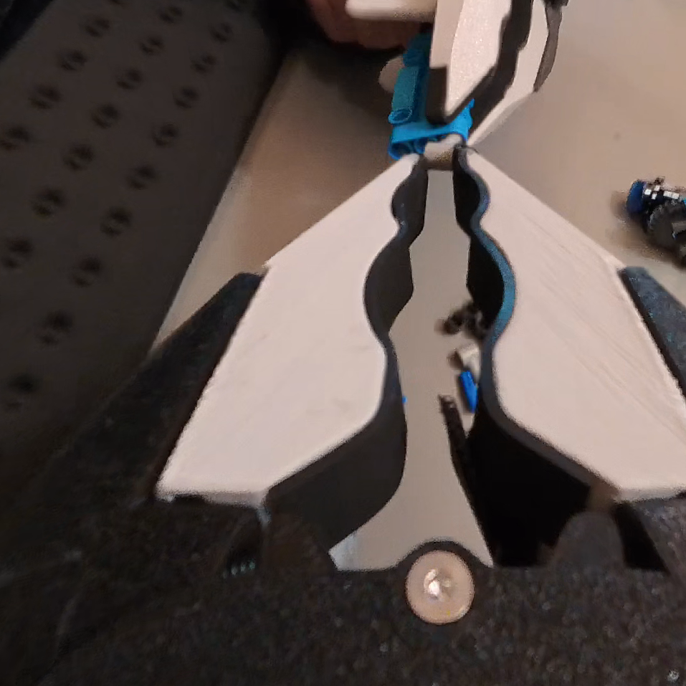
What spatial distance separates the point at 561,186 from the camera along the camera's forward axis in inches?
10.44

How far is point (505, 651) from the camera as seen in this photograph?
0.05 metres

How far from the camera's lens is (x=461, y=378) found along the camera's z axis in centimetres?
23.4

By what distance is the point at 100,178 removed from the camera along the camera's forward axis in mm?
233

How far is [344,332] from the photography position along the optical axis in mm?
86

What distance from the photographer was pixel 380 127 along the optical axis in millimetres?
274

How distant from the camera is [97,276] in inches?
8.79

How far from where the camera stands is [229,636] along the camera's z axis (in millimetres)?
57

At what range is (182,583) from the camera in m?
0.07

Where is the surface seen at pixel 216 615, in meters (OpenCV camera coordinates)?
(-0.009, 0.022, 0.059)
